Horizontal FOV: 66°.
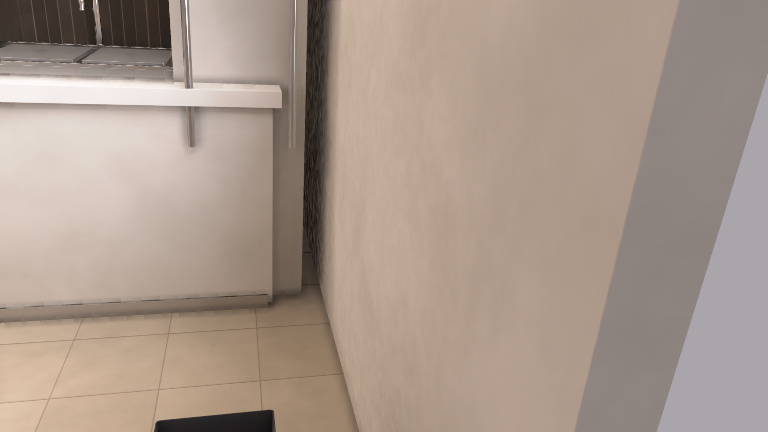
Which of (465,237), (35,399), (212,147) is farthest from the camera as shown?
(212,147)

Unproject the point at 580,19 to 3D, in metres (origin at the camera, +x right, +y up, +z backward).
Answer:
(0.205, 0.205, -0.619)

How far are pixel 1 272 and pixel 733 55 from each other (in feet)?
7.944

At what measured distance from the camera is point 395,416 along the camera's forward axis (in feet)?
4.609

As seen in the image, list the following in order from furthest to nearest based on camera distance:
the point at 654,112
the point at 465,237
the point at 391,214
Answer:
the point at 391,214, the point at 465,237, the point at 654,112

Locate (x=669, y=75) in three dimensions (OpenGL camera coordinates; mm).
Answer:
(244, 120, -505)

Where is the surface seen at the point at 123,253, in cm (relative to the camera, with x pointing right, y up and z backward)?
(-99.6, -14.3, -226.5)

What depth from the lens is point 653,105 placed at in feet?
1.686

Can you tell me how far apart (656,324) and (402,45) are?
854 millimetres

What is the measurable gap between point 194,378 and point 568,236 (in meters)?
1.707

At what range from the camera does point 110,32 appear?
2.575m

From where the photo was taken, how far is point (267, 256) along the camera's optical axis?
240.7 centimetres

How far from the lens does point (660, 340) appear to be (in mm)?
624

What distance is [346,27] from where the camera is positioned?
191.1cm

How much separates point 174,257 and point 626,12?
2086 millimetres

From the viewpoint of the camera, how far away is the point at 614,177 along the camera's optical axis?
0.569 m

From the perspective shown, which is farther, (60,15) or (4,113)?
(60,15)

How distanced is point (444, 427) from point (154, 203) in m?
1.566

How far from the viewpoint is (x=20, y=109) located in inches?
78.50

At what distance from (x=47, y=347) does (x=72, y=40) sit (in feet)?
4.288

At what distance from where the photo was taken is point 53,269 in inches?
87.67

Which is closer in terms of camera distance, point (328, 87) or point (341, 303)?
point (341, 303)
